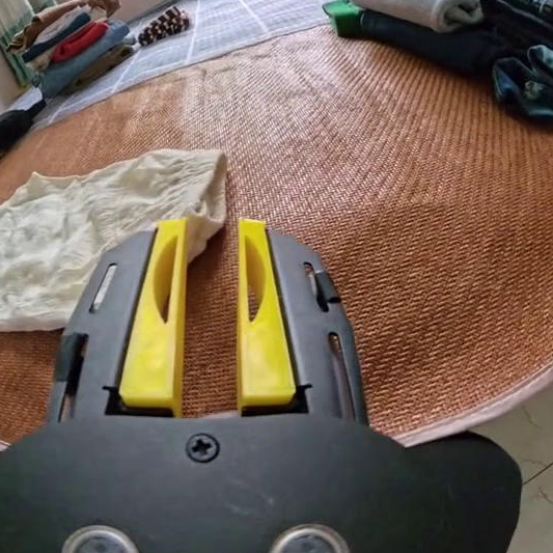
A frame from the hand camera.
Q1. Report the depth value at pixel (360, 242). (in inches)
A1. 11.6 in

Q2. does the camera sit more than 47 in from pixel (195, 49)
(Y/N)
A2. N

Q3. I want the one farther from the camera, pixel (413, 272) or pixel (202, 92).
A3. pixel (202, 92)

